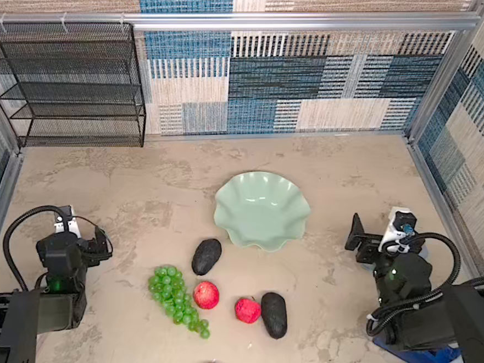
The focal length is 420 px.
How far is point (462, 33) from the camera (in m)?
0.99
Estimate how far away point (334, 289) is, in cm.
94.0
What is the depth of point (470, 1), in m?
0.96
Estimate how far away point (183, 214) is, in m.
1.07
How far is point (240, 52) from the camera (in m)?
1.07
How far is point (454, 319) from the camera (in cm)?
52.0
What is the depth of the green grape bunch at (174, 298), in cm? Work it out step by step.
Actual span ~ 14.7 cm
Edges: (157, 268), (191, 329)
Span in pixels = sqrt((191 - 157)**2 + (329 - 268)**2) = 70 px
Depth = focal length * actual span / span in pixels = 420 * 14.7 / 70 = 88.2 cm
